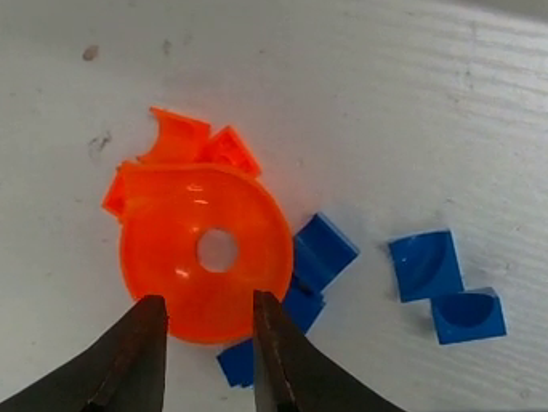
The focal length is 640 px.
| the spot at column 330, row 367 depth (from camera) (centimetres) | 9.7 |
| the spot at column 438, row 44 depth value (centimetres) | 16.7 |
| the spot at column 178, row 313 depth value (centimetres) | 17.8 |
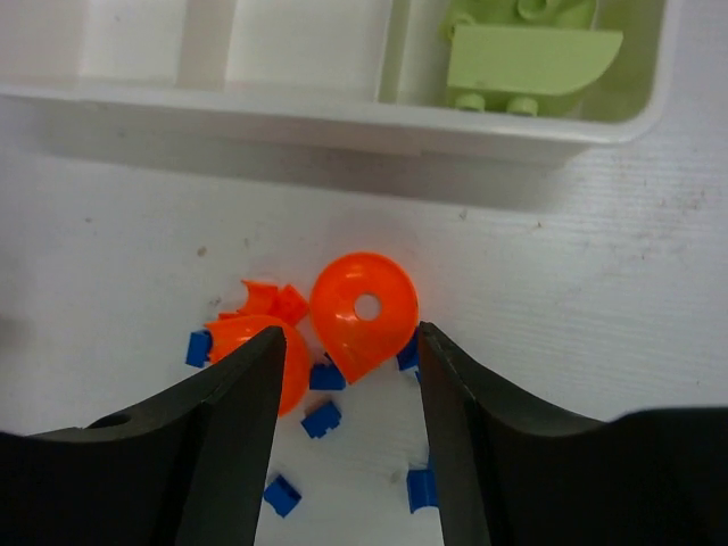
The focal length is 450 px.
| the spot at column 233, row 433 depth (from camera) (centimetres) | 9.1 |
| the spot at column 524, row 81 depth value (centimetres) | 13.1 |
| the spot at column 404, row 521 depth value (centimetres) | 20.6 |
